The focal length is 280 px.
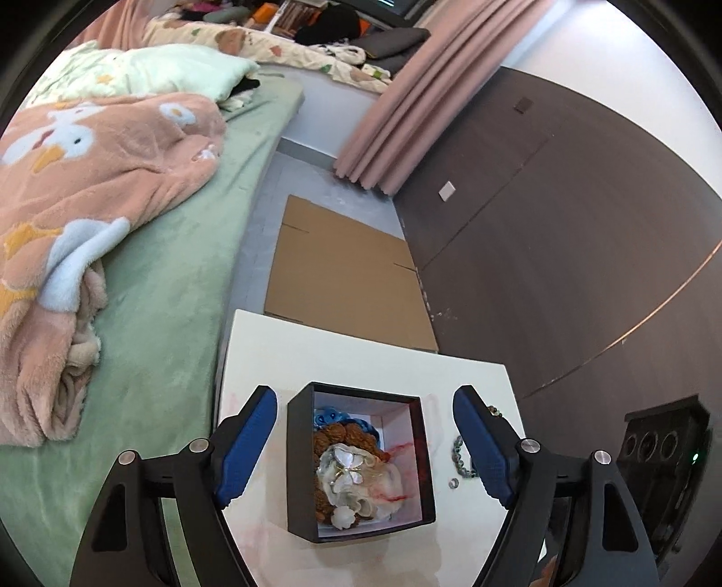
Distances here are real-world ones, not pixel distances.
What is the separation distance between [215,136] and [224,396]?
0.46m

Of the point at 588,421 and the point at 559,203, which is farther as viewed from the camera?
the point at 559,203

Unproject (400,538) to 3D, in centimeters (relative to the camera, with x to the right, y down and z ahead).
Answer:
(3.6, 21.4, 19.9)

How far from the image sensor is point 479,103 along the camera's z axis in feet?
3.60

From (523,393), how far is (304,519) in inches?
30.72

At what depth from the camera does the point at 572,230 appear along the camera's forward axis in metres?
0.66

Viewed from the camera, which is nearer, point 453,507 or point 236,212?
point 453,507

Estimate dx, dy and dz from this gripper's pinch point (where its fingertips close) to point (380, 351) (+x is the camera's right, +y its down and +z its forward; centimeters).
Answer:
(2.0, 0.9, 19.2)

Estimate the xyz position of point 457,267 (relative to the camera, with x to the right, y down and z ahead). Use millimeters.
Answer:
(389, -190, 1089)

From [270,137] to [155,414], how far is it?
24.17 inches

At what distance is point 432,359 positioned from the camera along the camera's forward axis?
36.1 cm

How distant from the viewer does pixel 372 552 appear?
179 mm

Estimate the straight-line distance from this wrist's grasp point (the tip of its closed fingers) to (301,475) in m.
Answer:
0.09

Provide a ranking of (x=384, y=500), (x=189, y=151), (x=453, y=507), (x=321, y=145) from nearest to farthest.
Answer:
1. (x=384, y=500)
2. (x=453, y=507)
3. (x=189, y=151)
4. (x=321, y=145)

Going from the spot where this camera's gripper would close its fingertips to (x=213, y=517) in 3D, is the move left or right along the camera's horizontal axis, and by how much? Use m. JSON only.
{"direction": "left", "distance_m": 0.035}

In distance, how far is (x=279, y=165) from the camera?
1.29 meters

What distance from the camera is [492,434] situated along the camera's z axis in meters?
0.08

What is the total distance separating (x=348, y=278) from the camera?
1057 millimetres

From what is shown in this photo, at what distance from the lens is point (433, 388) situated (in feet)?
1.10

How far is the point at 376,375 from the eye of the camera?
299mm

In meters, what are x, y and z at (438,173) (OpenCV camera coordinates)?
(0.405, -0.761, 1.327)

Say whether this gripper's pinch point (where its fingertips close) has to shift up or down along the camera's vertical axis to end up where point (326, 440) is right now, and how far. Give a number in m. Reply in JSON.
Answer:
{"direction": "down", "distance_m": 0.061}

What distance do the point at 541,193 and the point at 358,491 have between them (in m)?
1.03

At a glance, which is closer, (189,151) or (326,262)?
(189,151)

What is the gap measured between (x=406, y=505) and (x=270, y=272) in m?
0.82

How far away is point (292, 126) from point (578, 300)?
1.56 m

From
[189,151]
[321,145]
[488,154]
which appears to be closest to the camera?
[189,151]
